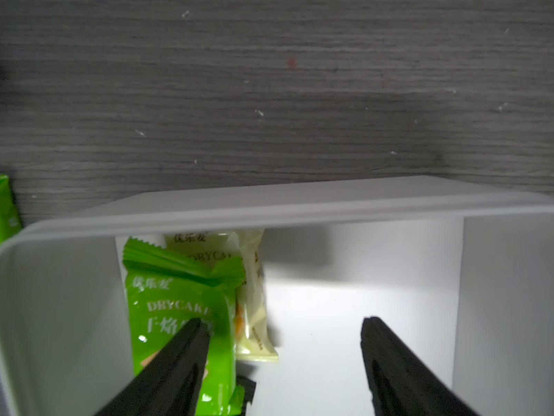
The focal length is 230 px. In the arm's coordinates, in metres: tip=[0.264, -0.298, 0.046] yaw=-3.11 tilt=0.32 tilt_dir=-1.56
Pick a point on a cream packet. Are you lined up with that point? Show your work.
Cream packet: pixel (251, 317)
Spot straight below the gripper: (276, 292)
Offset right in the picture ≈ -0.012 m
Offset up in the picture ≈ -0.005 m
Picture right, in the arm's axes = (cos(yaw), sin(yaw)) = (cos(-3.11), sin(-3.11)) = (-1.000, -0.032)
Picture up, in the arm's axes = (-sin(yaw), cos(yaw)) = (0.032, -1.000)
Move = offset right · picture right + offset up · picture up = -0.012 · (-1.000, -0.032) + (-0.005) · (0.032, -1.000) = (0.012, 0.005) m
Goal = tip + move = (0.264, -0.298) + (0.012, 0.005) = (0.276, -0.293) m
Distance to move = √(0.012² + 0.005²) = 0.013 m
Lined up (within 0.02 m)? 0.013 < 0.02, so yes
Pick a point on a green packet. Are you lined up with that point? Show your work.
Green packet: pixel (178, 306)
Spot straight below the gripper: (276, 292)
Offset right in the picture ≈ -0.040 m
Offset up in the picture ≈ 0.011 m, ignoring height (the point only appears below the landing spot because of the viewpoint)
Picture right, in the arm's axes = (cos(yaw), sin(yaw)) = (cos(-3.11), sin(-3.11)) = (-1.000, -0.032)
Picture up, in the arm's axes = (-sin(yaw), cos(yaw)) = (0.032, -1.000)
Move = offset right · picture right + offset up · picture up = -0.040 · (-1.000, -0.032) + 0.011 · (0.032, -1.000) = (0.040, -0.010) m
Goal = tip + move = (0.264, -0.298) + (0.040, -0.010) = (0.304, -0.308) m
Distance to move = √(0.040² + (-0.010)²) = 0.041 m
Lined up (within 0.02 m)? 0.041 ≥ 0.02, so no
